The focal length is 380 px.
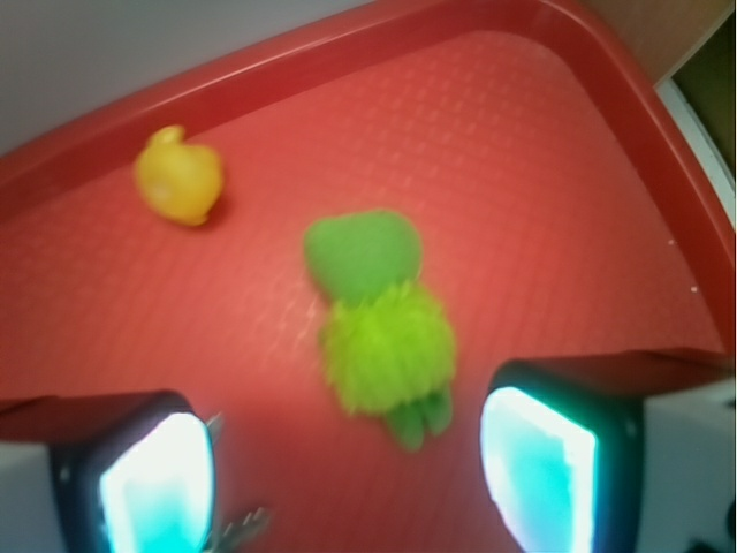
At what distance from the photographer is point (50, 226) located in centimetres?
15.1

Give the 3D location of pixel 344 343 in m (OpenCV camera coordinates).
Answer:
(-0.001, 0.018, 0.111)

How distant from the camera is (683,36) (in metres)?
0.125

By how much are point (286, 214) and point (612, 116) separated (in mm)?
144

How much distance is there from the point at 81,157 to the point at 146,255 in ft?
0.161

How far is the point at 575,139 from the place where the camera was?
0.507ft

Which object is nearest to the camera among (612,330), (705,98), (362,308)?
(362,308)

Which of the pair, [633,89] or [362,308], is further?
[633,89]

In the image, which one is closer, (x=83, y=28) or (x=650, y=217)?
(x=83, y=28)

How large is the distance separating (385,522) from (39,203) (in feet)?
0.615

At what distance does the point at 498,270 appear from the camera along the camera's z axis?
145 mm

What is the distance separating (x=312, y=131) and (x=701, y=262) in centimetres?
16.7

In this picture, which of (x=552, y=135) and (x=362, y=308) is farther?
(x=552, y=135)

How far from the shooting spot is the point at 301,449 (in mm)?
133

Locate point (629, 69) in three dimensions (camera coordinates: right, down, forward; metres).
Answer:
(0.116, -0.088, 0.145)

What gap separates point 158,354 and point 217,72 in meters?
0.112

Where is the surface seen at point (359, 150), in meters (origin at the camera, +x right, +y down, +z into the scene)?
(0.004, -0.054, 0.155)

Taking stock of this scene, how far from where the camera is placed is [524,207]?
5.87 inches

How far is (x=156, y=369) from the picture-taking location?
13.9 centimetres

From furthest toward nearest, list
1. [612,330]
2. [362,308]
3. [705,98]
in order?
[705,98]
[612,330]
[362,308]

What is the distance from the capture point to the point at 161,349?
14.0 centimetres

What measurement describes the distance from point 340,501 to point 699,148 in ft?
0.742

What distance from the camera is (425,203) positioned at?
15.0cm
